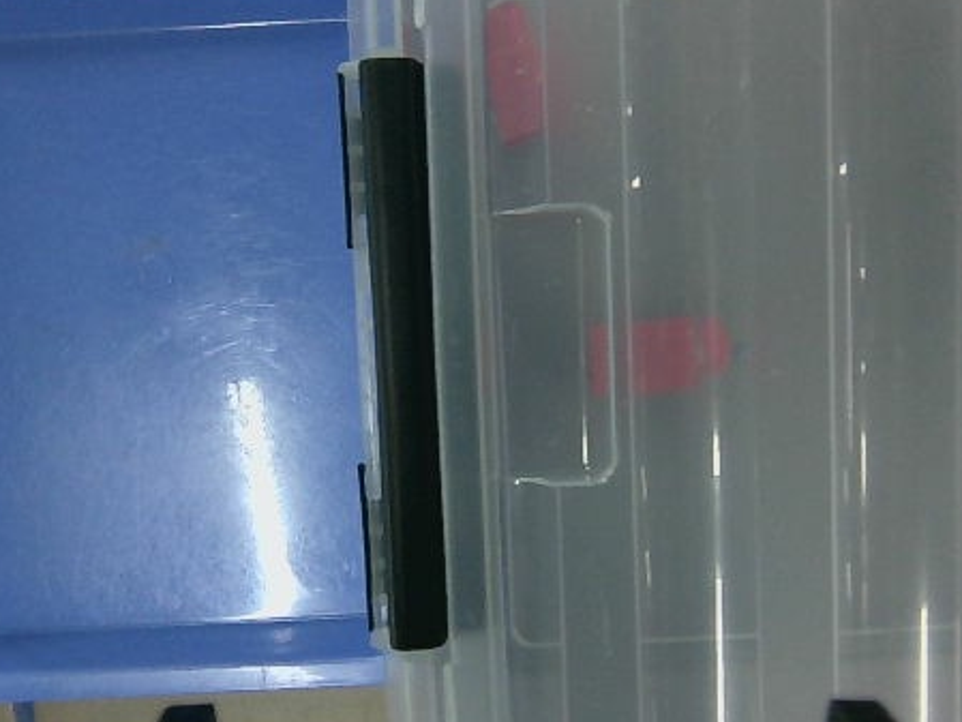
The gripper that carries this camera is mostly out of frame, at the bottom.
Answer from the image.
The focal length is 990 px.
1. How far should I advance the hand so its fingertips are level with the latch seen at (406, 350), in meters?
Still 0.142m.
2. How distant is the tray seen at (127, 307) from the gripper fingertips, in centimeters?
35.8cm away.
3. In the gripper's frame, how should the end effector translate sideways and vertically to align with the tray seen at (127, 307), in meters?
Go 0.165m left and 0.047m up.
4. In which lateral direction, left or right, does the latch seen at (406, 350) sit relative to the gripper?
It's left for the latch seen at (406, 350).
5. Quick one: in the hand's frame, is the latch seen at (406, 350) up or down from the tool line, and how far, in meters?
The gripper should go 0.044m up.
